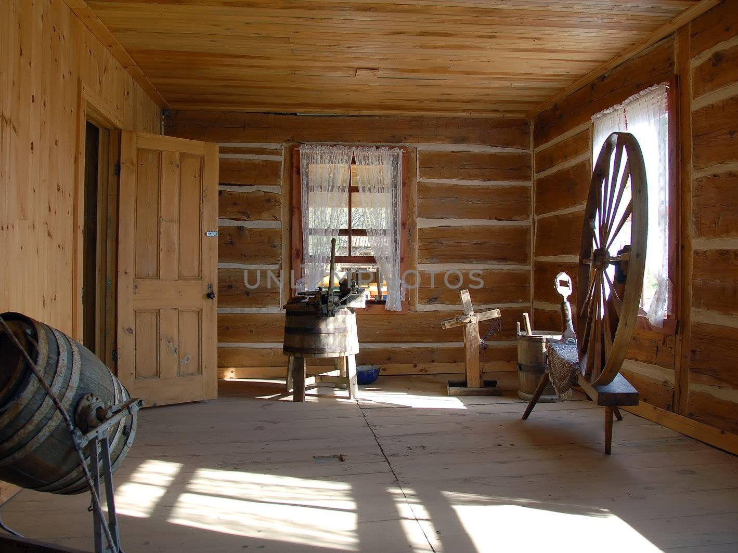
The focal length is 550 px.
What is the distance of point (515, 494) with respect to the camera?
2916mm

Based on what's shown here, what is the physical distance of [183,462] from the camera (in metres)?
3.37

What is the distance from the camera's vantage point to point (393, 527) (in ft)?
8.28

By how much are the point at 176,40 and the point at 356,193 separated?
2555 mm

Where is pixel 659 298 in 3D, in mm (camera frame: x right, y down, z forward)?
(2211, 165, 4255)

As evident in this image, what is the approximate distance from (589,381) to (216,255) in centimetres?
324

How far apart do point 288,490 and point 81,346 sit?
1402mm

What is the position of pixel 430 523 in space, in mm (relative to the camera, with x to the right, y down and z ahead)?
(284, 1145, 2576)

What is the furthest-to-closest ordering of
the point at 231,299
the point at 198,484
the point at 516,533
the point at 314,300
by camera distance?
the point at 231,299 → the point at 314,300 → the point at 198,484 → the point at 516,533

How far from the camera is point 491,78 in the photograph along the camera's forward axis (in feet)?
17.4

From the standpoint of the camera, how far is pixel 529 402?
485cm

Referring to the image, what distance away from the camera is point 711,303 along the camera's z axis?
383 cm

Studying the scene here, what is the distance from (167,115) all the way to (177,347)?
2828 millimetres

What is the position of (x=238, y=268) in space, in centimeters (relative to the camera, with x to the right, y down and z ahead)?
(-144, -9, 611)

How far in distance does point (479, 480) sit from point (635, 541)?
2.87 ft

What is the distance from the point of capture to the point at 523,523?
2.58 metres

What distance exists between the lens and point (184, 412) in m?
4.60

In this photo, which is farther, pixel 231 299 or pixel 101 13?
pixel 231 299

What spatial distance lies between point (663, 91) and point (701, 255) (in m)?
1.33

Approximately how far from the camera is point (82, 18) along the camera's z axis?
391 centimetres

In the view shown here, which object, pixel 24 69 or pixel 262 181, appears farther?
pixel 262 181

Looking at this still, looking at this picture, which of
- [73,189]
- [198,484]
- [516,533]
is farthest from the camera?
[73,189]

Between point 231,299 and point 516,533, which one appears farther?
point 231,299
